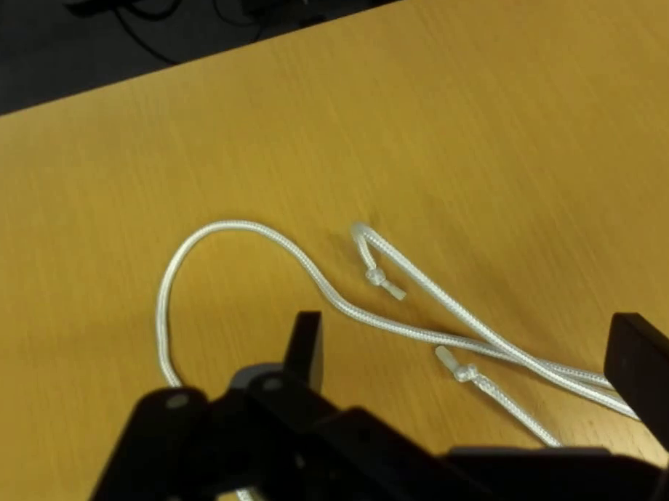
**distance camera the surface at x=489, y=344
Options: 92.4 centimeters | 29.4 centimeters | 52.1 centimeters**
29.4 centimeters

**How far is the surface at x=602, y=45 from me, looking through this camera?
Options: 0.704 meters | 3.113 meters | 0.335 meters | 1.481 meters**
0.335 meters

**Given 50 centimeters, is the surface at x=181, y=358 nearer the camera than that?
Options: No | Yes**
Yes

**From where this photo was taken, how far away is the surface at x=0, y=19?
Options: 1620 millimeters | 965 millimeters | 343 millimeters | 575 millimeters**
1620 millimeters

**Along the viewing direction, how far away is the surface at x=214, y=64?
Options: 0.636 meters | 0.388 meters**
0.388 meters

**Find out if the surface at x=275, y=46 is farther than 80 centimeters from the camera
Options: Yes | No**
No

